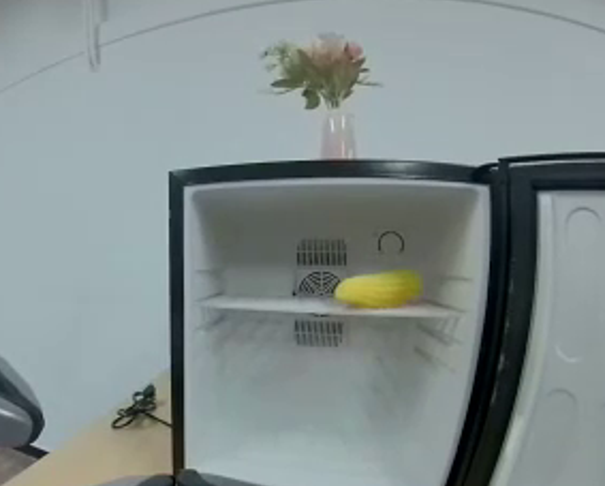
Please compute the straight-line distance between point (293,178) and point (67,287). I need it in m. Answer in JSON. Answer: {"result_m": 1.268}
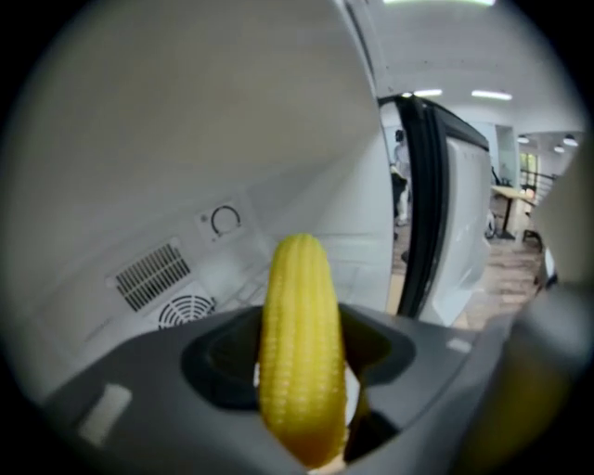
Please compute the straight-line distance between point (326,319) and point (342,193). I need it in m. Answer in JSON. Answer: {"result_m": 0.121}
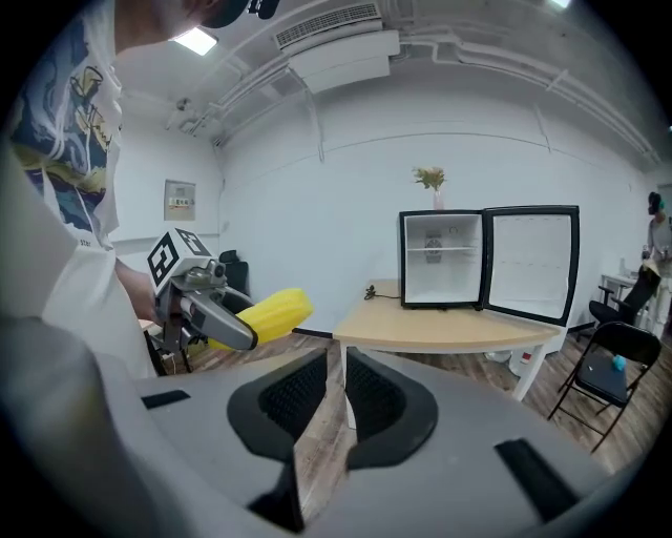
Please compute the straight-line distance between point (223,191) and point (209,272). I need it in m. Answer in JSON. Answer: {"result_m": 2.794}
